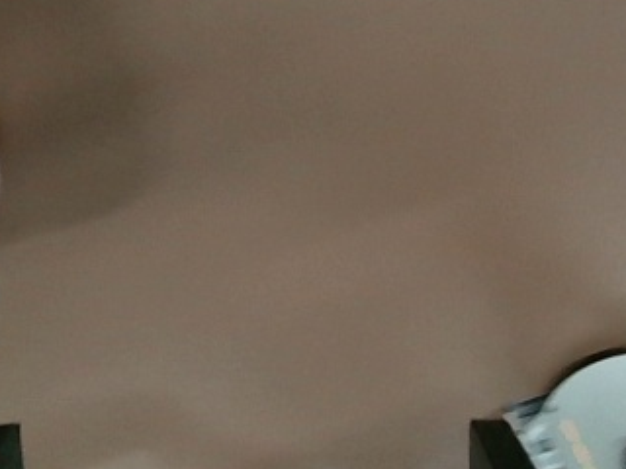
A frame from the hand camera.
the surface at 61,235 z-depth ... 60 cm
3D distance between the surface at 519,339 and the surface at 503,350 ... 2 cm
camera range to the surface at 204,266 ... 63 cm
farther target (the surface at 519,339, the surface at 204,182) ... the surface at 519,339
